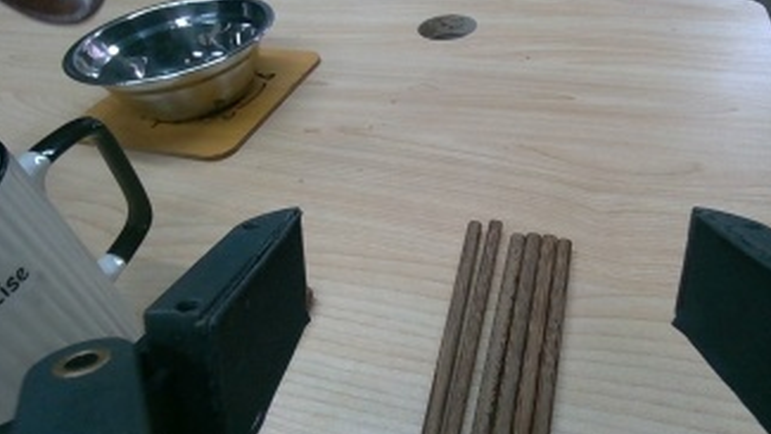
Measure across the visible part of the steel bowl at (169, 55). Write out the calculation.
True span ≈ 10.4 cm
Edge pixels: (82, 80), (257, 45)
Apparent span = √((257 - 82)² + (80 - 45)²) = 178 px
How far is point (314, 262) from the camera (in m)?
0.249
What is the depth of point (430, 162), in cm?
29.8
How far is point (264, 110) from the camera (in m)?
0.349
